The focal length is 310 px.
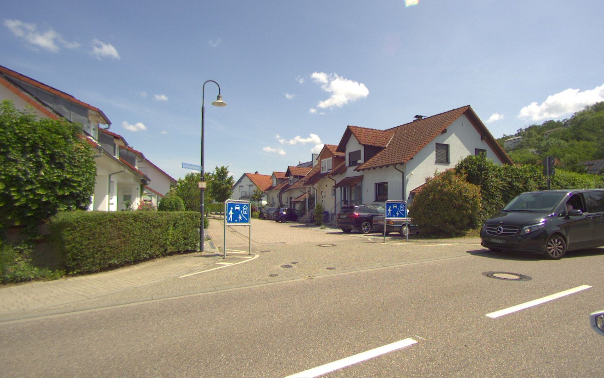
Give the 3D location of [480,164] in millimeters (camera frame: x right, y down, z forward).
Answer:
(8233, -1177, 14473)

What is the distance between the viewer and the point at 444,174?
44.9ft

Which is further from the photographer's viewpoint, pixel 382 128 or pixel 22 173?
pixel 382 128

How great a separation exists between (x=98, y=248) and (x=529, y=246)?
10463 mm

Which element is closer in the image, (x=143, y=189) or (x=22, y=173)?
(x=22, y=173)

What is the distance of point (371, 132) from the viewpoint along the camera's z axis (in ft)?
83.4

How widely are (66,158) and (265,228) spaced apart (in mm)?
14616

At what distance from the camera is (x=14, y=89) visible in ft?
33.6

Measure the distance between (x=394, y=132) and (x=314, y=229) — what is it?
12505 millimetres

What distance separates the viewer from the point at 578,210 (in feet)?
27.5

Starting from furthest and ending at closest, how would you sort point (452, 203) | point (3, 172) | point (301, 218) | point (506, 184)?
point (301, 218) > point (506, 184) > point (452, 203) > point (3, 172)

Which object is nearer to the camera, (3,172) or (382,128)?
(3,172)

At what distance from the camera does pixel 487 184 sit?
14804 mm

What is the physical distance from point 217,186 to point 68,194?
1400 inches

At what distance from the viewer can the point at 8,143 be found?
242 inches

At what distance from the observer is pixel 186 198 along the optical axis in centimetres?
2688

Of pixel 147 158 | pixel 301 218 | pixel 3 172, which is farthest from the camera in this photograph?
pixel 147 158

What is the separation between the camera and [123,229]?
7.05 m

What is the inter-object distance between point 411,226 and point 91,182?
1378cm

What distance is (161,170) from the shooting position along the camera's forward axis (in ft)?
113

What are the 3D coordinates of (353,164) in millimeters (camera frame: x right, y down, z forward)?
(3968, -2115, 25130)

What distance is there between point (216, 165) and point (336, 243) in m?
33.7

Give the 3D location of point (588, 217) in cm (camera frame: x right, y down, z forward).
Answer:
(797, 70, 868)
